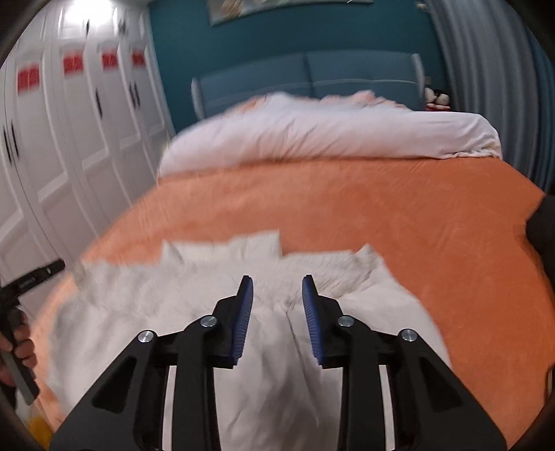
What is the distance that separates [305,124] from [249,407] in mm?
780

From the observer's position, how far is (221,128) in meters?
0.817

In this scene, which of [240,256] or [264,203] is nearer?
[240,256]

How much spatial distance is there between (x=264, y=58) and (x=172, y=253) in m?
1.661

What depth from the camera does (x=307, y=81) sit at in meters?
1.313

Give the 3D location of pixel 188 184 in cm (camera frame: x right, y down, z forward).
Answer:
(-37.1, -16.9, 82.4)

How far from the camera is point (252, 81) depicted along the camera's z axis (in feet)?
4.463

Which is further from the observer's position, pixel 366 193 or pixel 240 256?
pixel 366 193

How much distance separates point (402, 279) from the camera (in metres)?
0.259

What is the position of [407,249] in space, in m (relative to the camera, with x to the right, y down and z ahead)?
(0.215, 0.041, 0.302)

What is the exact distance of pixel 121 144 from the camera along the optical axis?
3.961ft

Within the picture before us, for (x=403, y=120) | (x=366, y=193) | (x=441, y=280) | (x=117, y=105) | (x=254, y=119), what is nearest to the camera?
(x=441, y=280)

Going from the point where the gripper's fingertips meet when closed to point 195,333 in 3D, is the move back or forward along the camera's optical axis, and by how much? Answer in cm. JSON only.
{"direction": "back", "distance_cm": 6.1}

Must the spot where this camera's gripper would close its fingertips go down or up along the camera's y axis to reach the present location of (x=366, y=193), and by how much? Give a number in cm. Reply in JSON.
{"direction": "up", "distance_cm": 11.3}

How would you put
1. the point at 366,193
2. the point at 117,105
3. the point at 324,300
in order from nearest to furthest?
1. the point at 324,300
2. the point at 366,193
3. the point at 117,105

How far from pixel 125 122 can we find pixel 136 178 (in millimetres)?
476

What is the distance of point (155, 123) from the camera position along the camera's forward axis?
157.4 cm

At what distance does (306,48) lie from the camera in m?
1.205

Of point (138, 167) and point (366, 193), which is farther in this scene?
point (138, 167)

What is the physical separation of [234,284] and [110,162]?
4.903ft

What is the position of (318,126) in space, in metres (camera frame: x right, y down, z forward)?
(0.146, -0.343, 0.681)

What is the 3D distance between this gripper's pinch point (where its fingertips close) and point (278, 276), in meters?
0.154

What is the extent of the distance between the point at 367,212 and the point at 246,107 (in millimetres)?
1236

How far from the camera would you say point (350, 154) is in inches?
26.89

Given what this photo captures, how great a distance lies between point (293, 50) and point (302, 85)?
32.9cm

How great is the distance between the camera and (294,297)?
24.7cm

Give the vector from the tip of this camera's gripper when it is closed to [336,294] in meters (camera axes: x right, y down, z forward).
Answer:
(0.071, 0.048, 0.114)
